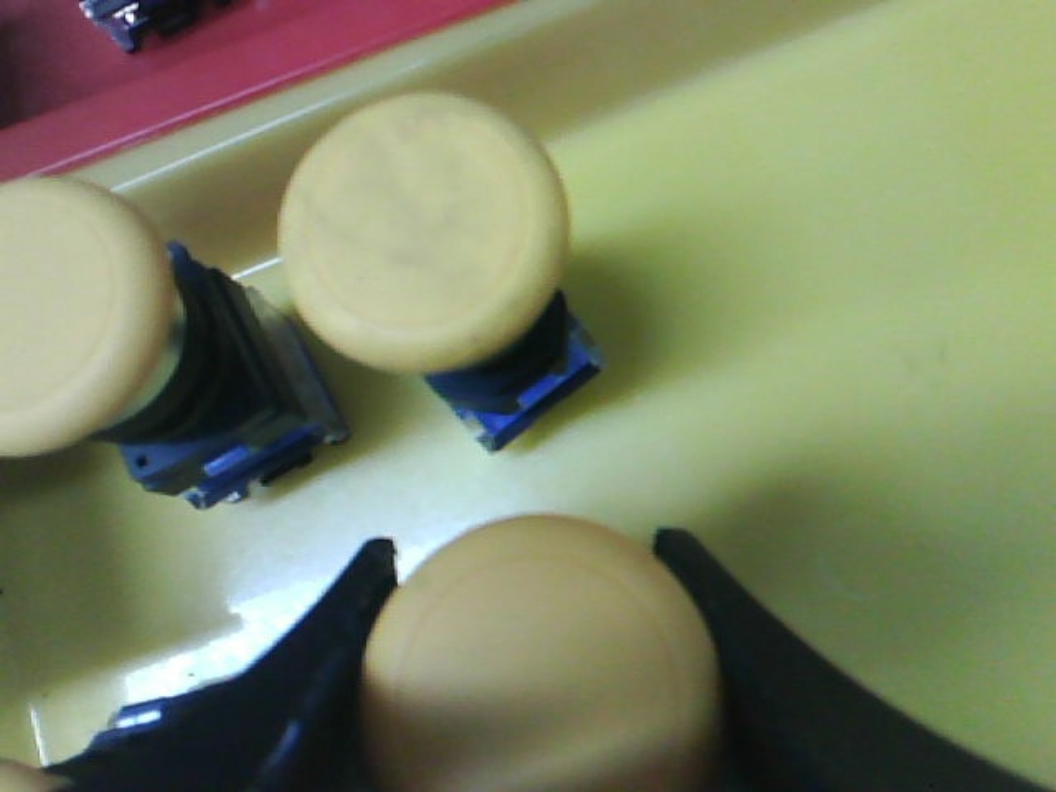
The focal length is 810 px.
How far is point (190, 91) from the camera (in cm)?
16.6
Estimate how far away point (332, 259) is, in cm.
10.6
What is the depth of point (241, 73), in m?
0.166
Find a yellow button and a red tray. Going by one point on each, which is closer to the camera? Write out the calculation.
Yellow button: pixel (423, 221), depth ≈ 10.5 cm
Red tray: pixel (258, 37), depth ≈ 16.8 cm
Compare the depths: 10.5 < 16.8
Answer: yellow button
